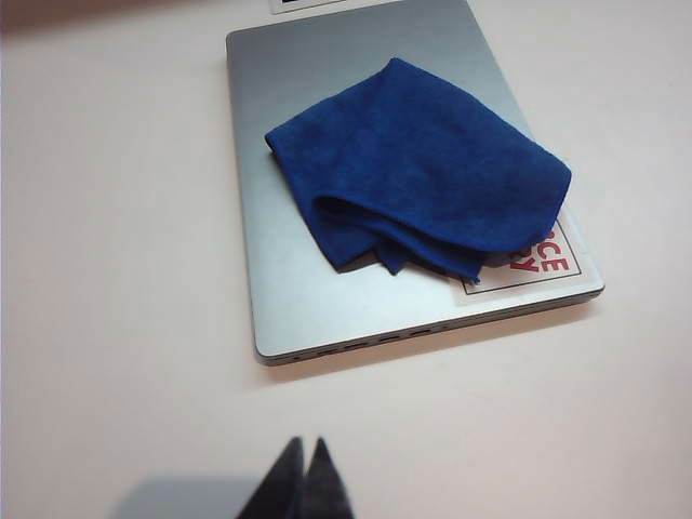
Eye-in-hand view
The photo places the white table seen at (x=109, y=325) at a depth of 34.9 cm.
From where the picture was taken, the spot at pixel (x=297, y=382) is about 31.9 cm away.
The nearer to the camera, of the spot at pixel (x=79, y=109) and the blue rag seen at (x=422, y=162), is the blue rag seen at (x=422, y=162).
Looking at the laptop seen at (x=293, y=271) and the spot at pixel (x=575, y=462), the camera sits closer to the spot at pixel (x=575, y=462).
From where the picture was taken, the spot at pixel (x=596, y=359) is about 31.1 cm away.
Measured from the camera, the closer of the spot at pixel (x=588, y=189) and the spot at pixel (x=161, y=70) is the spot at pixel (x=588, y=189).
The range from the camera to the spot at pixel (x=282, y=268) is 33.6 cm.
